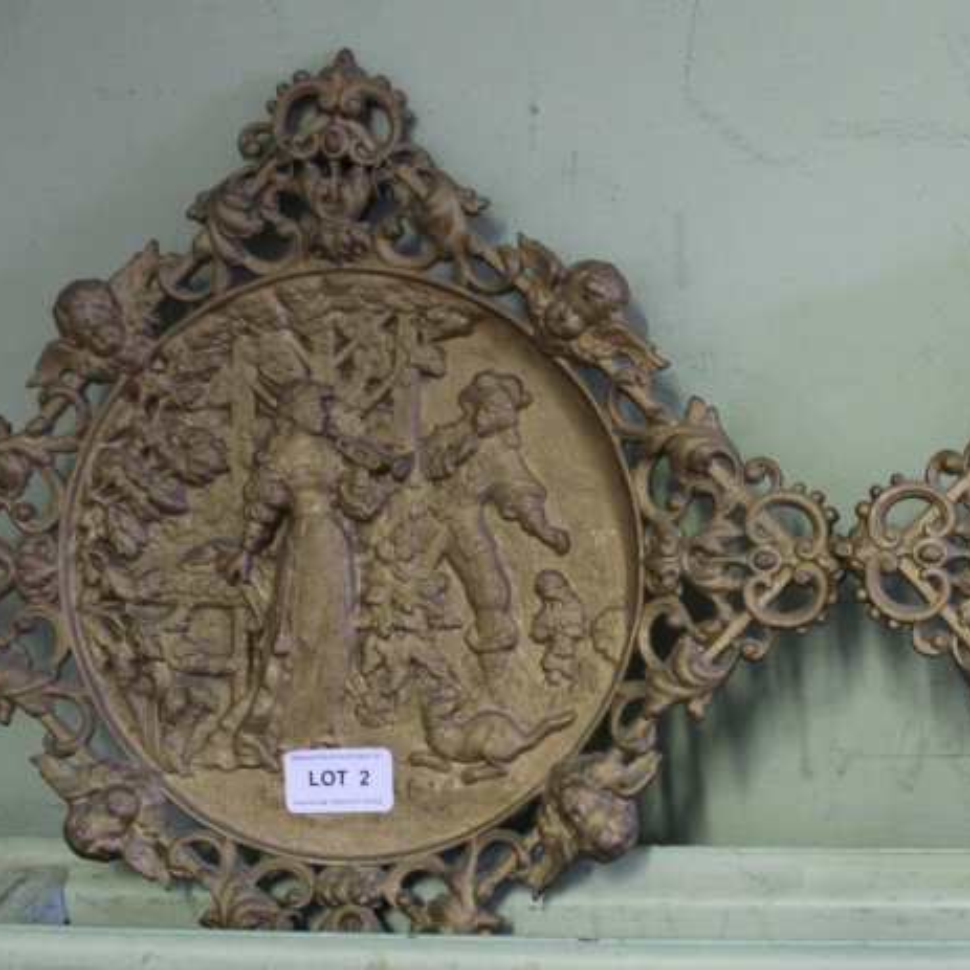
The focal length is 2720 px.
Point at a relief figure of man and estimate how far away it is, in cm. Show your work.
Position in the image: (485, 491)
Edges: (482, 371), (495, 677)
Apparent size = √((495 - 482)² + (677 - 371)²) = 306 px
Real size ≈ 16.1 cm
Depth = focal length × real size / apparent size = 2720 × 16.1 / 306 = 143.1 cm
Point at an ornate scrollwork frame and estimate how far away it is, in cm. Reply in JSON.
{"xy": [262, 235], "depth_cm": 145.3}
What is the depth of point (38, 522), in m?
1.429
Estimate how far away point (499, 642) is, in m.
1.429
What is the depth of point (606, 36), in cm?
144.8
